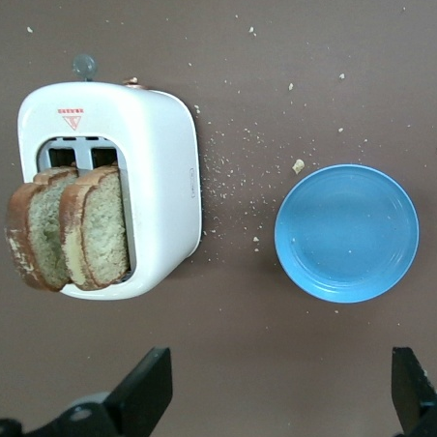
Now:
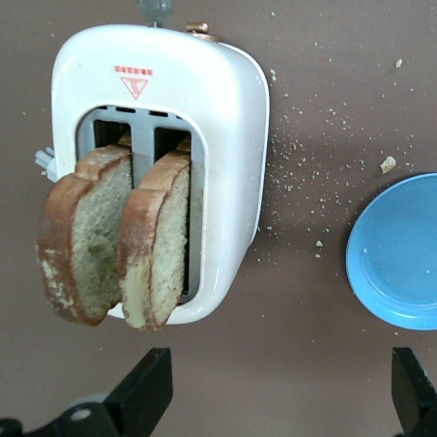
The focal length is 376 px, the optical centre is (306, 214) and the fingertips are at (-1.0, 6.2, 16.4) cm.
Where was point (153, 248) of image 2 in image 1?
[82, 221]
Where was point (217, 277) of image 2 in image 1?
[151, 258]
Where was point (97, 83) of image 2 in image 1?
[47, 123]
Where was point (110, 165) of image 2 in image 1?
[58, 176]
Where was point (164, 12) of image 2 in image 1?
[91, 71]
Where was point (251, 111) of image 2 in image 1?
[166, 131]
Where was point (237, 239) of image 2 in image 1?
[169, 230]
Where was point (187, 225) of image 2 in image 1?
[122, 218]
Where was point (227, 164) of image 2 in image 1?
[146, 169]
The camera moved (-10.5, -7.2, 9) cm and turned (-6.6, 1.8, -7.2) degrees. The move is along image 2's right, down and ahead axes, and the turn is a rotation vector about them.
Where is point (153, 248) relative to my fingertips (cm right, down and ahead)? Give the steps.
In image 1: (82, 221)
Lens distortion: small
Without the rotation = (82, 221) rotated by (6.6, -1.8, 7.2) degrees = (67, 148)
Parallax in y = 148 - 248 = -100 px
Pixels from centre = 148 - 214 = -66 px
Depth = (focal length * move down - pixels from centre * move ahead) / parallax = (376 * (-7.2) - (-66) * 9) / (-100) = (-2707.2 - (-594)) / (-100) = -2113.2 / (-100) = 21.1 cm
Right of the camera = (x - centre x) * depth / focal length = (153 - 306) * 21.1 / 376 = -8.6 cm
Down from the camera = (y - centre y) * depth / focal length = (248 - 214) * 21.1 / 376 = 1.9 cm
From the fingertips = (right, down, depth) - fingertips = (-8.6, 1.9, 21.1) - (-1.0, 6.2, 16.4) = (-7.6, -4.3, 4.7) cm
Between the fingers? no
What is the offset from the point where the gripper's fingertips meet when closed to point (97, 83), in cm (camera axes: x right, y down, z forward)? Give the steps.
In image 1: (47, 123)
Lens distortion: small
Without the rotation = (47, 123) rotated by (6.6, -1.8, 7.2) degrees = (35, 38)
Parallax in x = 35 - 97 = -62 px
Pixels from centre = 35 - 306 = -271 px
Depth = (focal length * move right - pixels from centre * move ahead) / parallax = (376 * (-10.5) - (-271) * 9) / (-62) = (-3948 - (-2439)) / (-62) = -1509 / (-62) = 24.3 cm
Right of the camera ~ -13.7 cm
Down from the camera ~ -8.6 cm
From the fingertips = (right, down, depth) - fingertips = (-13.7, -8.6, 24.3) - (-1.0, 6.2, 16.4) = (-12.7, -14.8, 7.9) cm
Between the fingers? no
